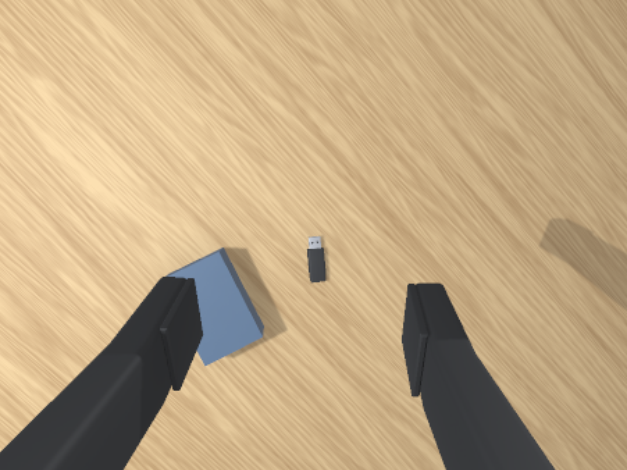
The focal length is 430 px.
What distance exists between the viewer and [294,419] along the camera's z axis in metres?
0.45

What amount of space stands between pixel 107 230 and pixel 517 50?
45.5 cm

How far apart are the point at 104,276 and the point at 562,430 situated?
1.708ft

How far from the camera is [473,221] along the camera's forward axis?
1.473ft

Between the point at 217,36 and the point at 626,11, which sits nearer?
the point at 217,36

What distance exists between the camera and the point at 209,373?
44.2cm

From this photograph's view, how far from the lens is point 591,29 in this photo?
17.29 inches

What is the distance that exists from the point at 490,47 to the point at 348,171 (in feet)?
0.65

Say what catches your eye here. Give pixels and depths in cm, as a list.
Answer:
- block [221,306]: 40.2 cm
- USB stick [316,260]: 43.2 cm

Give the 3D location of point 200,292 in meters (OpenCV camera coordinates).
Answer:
(-0.102, 0.052, 0.399)

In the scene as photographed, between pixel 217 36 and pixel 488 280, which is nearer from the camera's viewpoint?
pixel 217 36

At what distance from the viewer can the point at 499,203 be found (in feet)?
1.47

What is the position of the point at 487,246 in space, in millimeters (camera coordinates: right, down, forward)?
(188, 12, 453)

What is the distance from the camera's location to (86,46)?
0.40m

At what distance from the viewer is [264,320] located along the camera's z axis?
441mm

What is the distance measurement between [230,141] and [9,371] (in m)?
0.30

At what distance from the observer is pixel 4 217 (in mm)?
411
